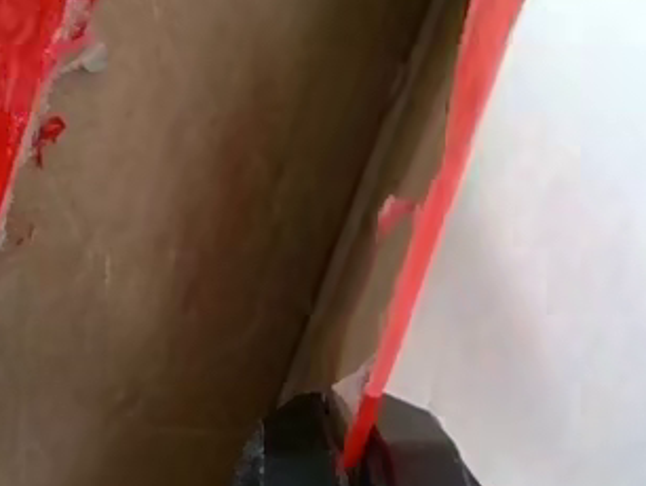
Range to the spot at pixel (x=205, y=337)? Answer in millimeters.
113 mm from the camera.

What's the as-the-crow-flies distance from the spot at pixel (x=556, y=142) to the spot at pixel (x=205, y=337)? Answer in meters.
Straight line: 0.075 m.

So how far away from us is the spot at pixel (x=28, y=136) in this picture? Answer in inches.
It's 3.6 in away.

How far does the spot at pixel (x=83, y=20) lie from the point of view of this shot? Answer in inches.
It's about 3.7 in away.

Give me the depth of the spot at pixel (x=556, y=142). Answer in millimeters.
It's roughly 151 mm from the lens.

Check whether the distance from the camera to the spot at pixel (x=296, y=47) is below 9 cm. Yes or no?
No

